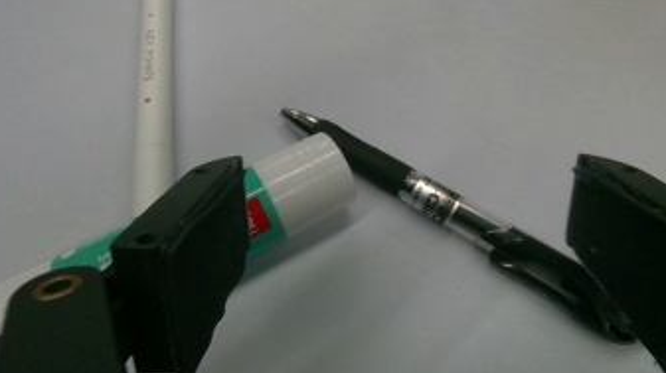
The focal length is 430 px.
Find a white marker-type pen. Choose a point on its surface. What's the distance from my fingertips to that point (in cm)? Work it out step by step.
Where the fingertips would meet: pixel (398, 182), depth ≈ 11.4 cm
White marker-type pen: pixel (153, 129), depth ≈ 15.0 cm
Forward = object depth - fingertip depth = 15.0 - 11.4 = 3.6 cm
Right of the fingertips ≈ -8.3 cm
Down from the fingertips ≈ -1.6 cm
Total distance = √(forward² + right² + down²) = √(3.6² + (-8.3)² + (-1.6)²) = 9.2 cm
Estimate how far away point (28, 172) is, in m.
0.15
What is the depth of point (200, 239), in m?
0.07
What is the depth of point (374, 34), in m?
0.20
